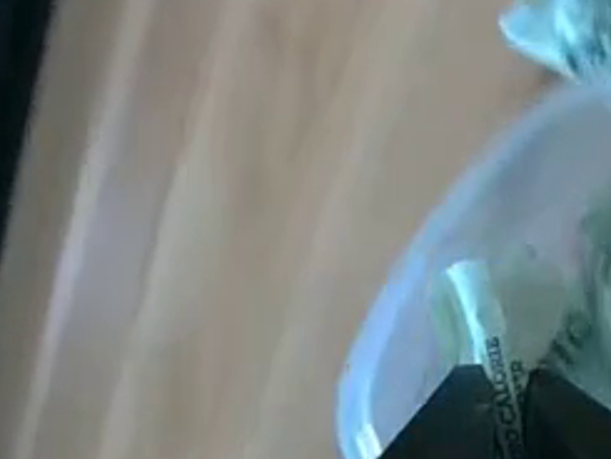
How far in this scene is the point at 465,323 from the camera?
108mm

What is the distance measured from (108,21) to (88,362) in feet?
0.32

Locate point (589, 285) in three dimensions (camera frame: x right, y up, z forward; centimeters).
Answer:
(4.5, -0.9, 12.3)

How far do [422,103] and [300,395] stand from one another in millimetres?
80

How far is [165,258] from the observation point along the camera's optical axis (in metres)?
0.23

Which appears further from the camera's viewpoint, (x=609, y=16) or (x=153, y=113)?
(x=153, y=113)

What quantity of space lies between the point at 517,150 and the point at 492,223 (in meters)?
0.02

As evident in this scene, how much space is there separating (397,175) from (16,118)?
0.388 ft

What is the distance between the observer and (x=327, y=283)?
0.20m

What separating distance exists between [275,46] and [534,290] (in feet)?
0.35

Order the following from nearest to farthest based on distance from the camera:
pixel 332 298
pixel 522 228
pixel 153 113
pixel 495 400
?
pixel 495 400 < pixel 522 228 < pixel 332 298 < pixel 153 113

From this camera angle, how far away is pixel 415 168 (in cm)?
18.2

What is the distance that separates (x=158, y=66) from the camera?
0.717ft

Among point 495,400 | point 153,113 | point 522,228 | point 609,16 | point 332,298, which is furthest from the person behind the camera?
point 153,113

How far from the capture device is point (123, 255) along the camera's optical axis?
0.763 feet

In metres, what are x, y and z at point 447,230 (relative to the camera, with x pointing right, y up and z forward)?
(0.032, 0.000, 0.177)

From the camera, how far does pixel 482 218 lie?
0.17 meters

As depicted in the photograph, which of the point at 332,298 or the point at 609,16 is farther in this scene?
the point at 332,298

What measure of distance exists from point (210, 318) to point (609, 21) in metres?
0.12

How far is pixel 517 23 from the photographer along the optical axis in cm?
16.0

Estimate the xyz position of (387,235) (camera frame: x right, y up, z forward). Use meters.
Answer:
(0.020, -0.002, 0.188)

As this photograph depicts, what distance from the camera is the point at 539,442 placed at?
8.4 centimetres

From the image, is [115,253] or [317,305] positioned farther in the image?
[115,253]
